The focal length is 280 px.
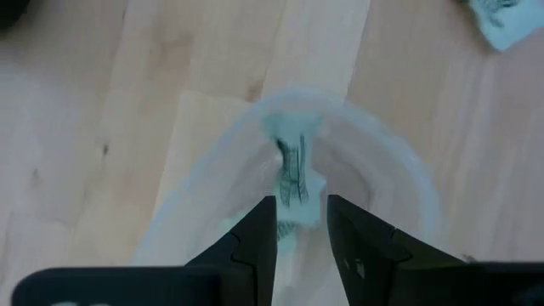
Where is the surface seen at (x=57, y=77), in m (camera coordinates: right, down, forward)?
(-0.137, -0.049, 0.172)

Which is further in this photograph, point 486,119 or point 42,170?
point 42,170

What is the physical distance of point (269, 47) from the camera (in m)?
0.159

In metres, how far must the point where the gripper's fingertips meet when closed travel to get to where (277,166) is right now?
0.049

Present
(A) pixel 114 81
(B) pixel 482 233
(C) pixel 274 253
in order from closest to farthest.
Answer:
(C) pixel 274 253, (B) pixel 482 233, (A) pixel 114 81

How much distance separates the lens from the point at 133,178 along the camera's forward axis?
6.53 inches

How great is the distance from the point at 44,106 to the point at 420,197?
23.3cm

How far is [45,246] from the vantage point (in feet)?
0.561

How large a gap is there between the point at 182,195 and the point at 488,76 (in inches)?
7.20

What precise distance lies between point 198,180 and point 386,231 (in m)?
0.116

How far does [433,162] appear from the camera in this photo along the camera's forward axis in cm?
14.9

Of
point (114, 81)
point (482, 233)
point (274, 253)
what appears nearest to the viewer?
point (274, 253)

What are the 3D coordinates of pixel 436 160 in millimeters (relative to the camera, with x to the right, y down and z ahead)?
(89, 2, 149)

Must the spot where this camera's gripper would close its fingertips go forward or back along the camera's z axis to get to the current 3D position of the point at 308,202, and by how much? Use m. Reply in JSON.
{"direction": "forward", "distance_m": 0.041}

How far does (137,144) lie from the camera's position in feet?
0.544

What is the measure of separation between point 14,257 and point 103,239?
62 millimetres

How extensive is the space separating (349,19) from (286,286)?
0.155m

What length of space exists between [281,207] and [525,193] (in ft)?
0.426

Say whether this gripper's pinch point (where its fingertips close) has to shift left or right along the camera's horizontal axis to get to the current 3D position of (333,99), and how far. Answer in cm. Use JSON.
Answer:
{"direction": "right", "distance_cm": 2.3}

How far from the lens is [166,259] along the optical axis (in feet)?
0.537

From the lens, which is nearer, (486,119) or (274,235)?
(274,235)

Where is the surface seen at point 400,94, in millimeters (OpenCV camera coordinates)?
(70, -34, 151)

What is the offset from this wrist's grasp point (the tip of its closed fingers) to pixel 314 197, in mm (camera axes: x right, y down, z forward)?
(12, 4, 43)

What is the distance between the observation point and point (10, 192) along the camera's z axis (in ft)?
0.570

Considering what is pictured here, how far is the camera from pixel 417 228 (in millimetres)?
150

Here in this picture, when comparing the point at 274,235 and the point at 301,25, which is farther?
the point at 301,25

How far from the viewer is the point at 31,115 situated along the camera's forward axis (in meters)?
0.173
